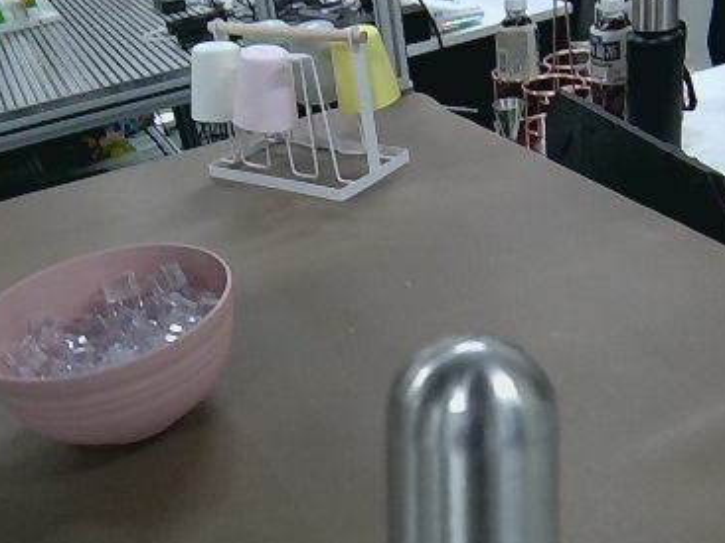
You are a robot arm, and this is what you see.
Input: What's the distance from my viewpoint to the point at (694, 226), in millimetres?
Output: 882 millimetres
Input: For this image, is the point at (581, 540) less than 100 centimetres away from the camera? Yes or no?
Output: Yes
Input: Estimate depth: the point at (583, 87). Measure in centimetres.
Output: 130.2 centimetres
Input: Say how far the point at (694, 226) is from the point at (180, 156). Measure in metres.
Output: 0.700 metres
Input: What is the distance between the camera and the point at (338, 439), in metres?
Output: 0.656 metres
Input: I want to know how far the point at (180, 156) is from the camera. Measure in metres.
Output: 1.269 metres
